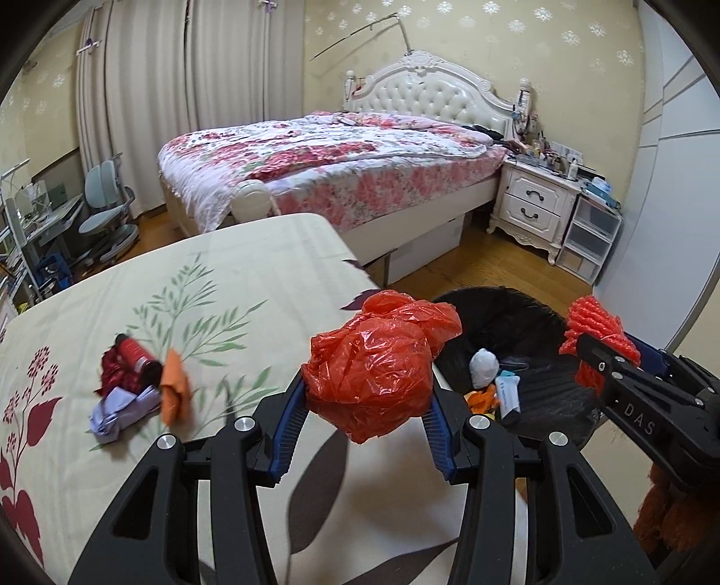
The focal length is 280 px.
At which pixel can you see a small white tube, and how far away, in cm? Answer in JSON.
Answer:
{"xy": [509, 396], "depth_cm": 32.5}

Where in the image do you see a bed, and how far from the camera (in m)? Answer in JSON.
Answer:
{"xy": [333, 167], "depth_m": 0.702}

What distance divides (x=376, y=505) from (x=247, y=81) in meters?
3.263

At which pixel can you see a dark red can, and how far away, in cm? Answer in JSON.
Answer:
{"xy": [137, 358], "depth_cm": 15.8}

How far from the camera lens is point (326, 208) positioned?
28.43 inches

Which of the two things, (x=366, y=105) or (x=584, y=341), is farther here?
(x=366, y=105)

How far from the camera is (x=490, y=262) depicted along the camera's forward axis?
1489 millimetres

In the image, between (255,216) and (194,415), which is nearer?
(194,415)

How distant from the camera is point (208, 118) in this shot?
196.1 centimetres

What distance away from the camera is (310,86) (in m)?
2.491

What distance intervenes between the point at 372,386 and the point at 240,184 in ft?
1.847

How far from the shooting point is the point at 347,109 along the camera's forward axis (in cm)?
245.3

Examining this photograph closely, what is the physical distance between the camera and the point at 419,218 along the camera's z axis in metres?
1.090

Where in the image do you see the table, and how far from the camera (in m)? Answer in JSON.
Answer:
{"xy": [252, 252], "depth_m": 0.310}

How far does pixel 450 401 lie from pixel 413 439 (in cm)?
8.6

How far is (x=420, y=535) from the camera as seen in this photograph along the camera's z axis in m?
0.110

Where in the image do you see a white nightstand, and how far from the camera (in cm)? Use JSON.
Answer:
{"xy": [533, 203], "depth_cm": 140.9}

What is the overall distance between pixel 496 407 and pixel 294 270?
0.312m

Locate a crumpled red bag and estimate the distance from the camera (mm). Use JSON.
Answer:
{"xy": [376, 369], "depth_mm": 93}

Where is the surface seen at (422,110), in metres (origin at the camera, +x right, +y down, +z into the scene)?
(0.520, -1.651, 1.909)

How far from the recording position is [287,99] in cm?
242.8

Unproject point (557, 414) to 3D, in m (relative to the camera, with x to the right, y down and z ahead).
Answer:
(0.255, 0.145, 0.272)

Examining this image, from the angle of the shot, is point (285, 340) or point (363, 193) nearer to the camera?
point (285, 340)
